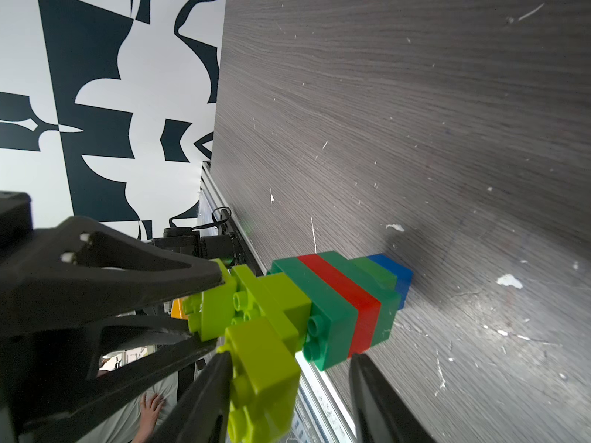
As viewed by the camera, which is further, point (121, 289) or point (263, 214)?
point (263, 214)

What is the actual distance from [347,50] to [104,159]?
2.027ft

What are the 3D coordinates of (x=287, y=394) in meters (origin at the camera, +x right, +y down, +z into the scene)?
(-0.003, 0.059, 0.091)

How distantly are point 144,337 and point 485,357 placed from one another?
0.208 metres

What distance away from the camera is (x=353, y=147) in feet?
0.767

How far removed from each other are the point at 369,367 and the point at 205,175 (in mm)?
683

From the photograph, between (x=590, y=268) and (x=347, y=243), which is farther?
(x=347, y=243)

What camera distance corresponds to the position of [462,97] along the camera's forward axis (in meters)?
0.155

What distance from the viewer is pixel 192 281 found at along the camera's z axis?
12.3 cm

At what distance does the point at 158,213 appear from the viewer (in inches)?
28.14

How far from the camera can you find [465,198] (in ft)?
0.511

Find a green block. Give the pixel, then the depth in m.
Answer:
[341,302], 0.139 m

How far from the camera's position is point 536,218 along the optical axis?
0.128 m

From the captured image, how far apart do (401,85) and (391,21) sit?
0.050 meters

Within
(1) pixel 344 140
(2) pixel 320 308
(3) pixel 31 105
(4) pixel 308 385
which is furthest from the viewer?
(3) pixel 31 105

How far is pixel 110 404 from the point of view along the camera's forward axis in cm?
11.3

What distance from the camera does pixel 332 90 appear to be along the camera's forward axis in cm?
25.4

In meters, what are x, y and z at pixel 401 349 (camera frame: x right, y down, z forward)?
(0.086, 0.097, 0.200)
